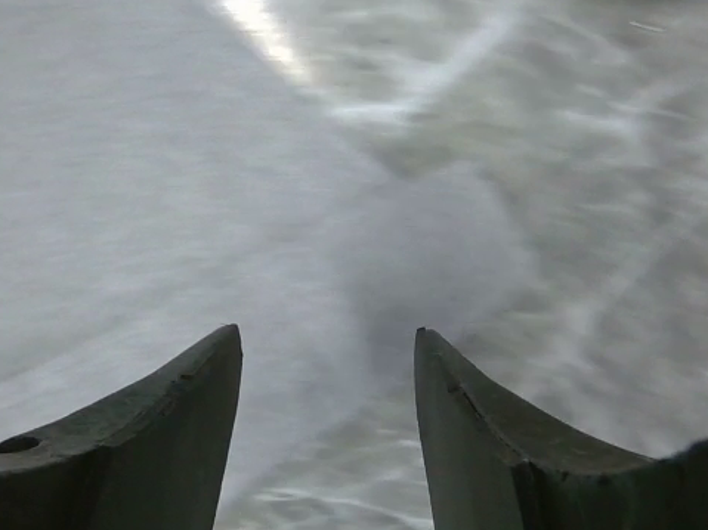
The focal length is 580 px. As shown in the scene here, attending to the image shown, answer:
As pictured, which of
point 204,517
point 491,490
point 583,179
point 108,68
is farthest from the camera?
point 583,179

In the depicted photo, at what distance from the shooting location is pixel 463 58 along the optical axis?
21.1 cm

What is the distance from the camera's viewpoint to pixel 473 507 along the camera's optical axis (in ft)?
0.262

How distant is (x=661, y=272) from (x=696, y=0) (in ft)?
0.335

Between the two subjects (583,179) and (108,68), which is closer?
(108,68)

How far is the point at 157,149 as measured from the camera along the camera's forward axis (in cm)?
21.0

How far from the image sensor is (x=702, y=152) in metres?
0.225

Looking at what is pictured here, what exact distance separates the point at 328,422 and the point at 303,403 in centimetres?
1.4

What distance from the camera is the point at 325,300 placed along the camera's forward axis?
0.228 meters

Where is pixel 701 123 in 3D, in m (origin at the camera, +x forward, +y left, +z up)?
(0.223, -0.133, 0.054)

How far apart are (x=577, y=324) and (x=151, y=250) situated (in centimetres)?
17.1

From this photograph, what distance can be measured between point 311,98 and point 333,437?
0.447ft

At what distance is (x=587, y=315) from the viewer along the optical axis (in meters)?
0.237

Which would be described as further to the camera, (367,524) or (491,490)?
(367,524)

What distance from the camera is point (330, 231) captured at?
0.727 feet

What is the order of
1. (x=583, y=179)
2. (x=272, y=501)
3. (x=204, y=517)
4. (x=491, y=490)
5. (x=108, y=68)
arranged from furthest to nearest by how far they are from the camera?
(x=272, y=501) > (x=583, y=179) > (x=108, y=68) > (x=204, y=517) > (x=491, y=490)

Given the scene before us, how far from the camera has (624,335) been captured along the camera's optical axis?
9.48 inches

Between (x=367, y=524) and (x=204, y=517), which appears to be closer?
(x=204, y=517)

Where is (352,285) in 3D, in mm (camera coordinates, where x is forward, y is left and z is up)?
(227, 1, -8)

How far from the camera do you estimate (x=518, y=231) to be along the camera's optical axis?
22.7cm

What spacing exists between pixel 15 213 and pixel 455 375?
181 mm

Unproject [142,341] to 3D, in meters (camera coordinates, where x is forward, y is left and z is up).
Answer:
(0.226, 0.083, -0.030)

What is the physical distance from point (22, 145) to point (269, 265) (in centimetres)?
9.8
